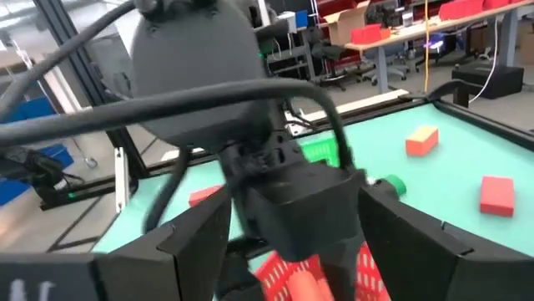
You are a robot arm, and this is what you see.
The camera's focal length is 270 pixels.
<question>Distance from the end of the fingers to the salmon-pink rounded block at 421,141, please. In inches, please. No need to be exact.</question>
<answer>16 inches</answer>
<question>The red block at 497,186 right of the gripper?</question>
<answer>yes</answer>
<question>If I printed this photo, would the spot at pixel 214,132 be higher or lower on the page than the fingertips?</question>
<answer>higher</answer>
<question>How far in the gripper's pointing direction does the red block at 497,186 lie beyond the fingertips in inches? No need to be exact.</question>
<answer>8 inches</answer>
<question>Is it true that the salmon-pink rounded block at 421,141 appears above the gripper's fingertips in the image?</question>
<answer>yes</answer>
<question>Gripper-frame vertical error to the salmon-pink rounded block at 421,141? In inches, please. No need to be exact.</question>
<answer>down 3 inches</answer>
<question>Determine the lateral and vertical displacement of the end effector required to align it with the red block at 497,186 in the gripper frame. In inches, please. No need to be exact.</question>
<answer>right 11 inches; down 4 inches</answer>
